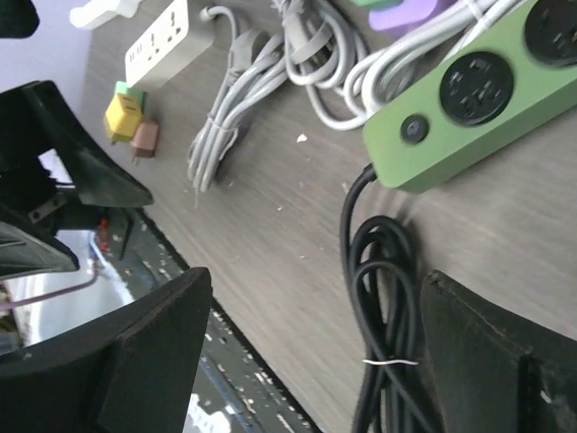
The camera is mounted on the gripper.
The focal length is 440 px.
What distance is the surface at <270, 411> from the camera at in centimeters? A rough figure will do. Just the number. -> 39
Depth of the surface at <173, 283> from the viewer in centimeters? A rough figure will do. Just the number. -> 13
Depth of the surface at <113, 135> from the viewer in centimeters? A rough figure will do. Just the number. -> 54
What's the depth to the surface at <552, 149> in centimeters? A rough figure will do. Just the number. -> 22
How far is the surface at <247, 180> from me, looking through this camera in centimeters? A rough figure will do. Just the number. -> 42
From the camera's point of view, is the surface at <49, 422> or the surface at <353, 126> farther away? -> surface at <353, 126>
